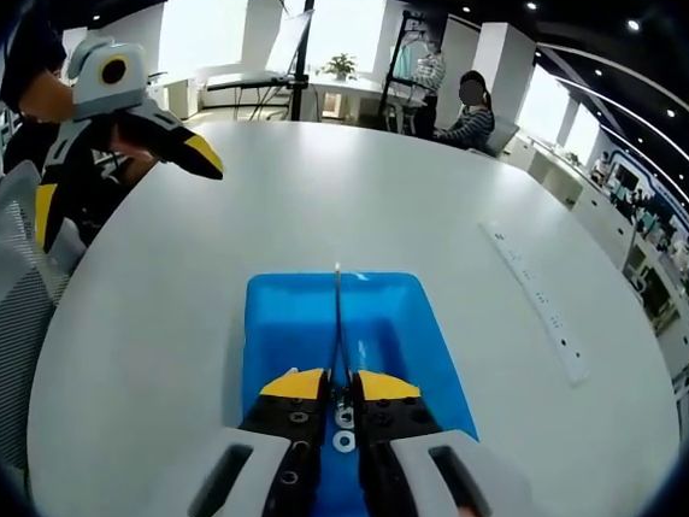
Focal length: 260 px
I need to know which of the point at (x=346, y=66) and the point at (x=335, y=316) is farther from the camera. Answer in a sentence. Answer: Of the point at (x=346, y=66) and the point at (x=335, y=316), the camera is farther from the point at (x=346, y=66).
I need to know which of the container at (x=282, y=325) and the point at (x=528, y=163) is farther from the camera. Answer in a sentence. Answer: Of the container at (x=282, y=325) and the point at (x=528, y=163), the camera is farther from the point at (x=528, y=163).
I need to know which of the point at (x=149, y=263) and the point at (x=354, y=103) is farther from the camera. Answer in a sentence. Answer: Of the point at (x=149, y=263) and the point at (x=354, y=103), the camera is farther from the point at (x=354, y=103).
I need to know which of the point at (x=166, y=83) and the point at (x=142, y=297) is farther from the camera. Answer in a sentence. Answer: Of the point at (x=166, y=83) and the point at (x=142, y=297), the camera is farther from the point at (x=166, y=83).
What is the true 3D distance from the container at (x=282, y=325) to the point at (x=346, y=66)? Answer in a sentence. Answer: As the crow flies, the container at (x=282, y=325) to the point at (x=346, y=66) is 3.234 m.
